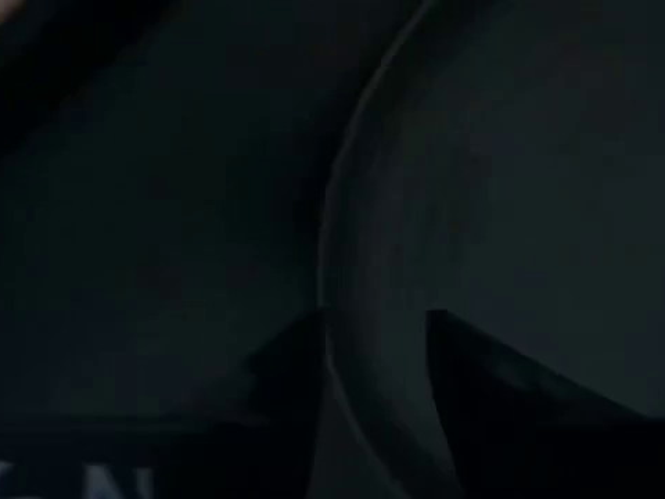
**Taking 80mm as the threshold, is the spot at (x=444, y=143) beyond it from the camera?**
Yes

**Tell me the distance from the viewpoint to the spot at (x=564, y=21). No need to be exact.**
16cm

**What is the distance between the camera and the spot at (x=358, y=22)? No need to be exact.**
16cm

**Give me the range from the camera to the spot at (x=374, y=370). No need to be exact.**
17cm

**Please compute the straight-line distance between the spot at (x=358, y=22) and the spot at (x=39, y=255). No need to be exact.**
14cm

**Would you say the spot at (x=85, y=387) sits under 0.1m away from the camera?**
No

